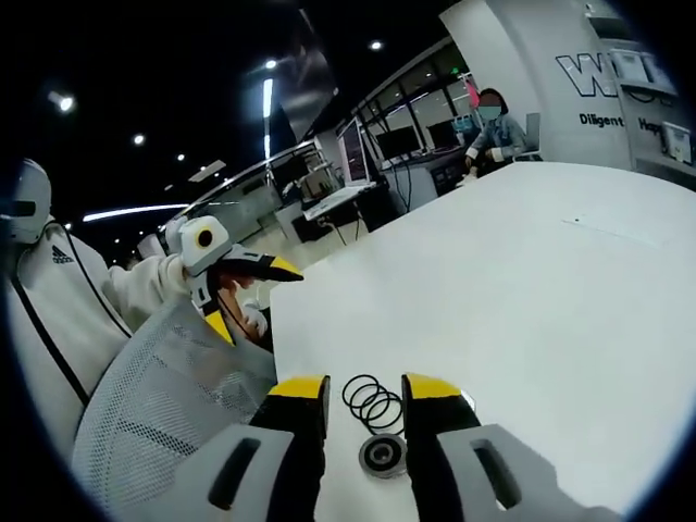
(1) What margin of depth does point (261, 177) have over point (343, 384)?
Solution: Depth difference is 4.22 metres.
